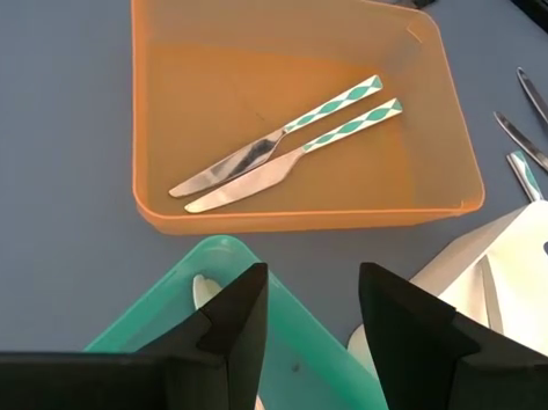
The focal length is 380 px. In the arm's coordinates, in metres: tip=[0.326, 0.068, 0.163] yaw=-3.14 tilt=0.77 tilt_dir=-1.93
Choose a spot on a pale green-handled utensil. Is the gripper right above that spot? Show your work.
Pale green-handled utensil: at (253, 155)
Where the gripper would land: (214, 322)
Offset right in the image ≈ 0.021 m
Offset up in the image ≈ 0.131 m
Image right, in the arm's axes = (cos(yaw), sin(yaw)) = (cos(-3.14), sin(-3.14)) = (-1.000, -0.002)
Image up, in the arm's axes = (-sin(yaw), cos(yaw)) = (0.002, -1.000)
Move = offset right × image right + offset up × image up = 0.021 × (-1.000, -0.002) + 0.131 × (0.002, -1.000) = (-0.021, -0.131) m
Goal = tip + move = (0.326, 0.068) + (-0.021, -0.131) = (0.305, -0.063) m
Length of the move = √((-0.021)² + (-0.131)²) = 0.133 m
Lined up (within 0.02 m)? 0.133 ≥ 0.02, so no
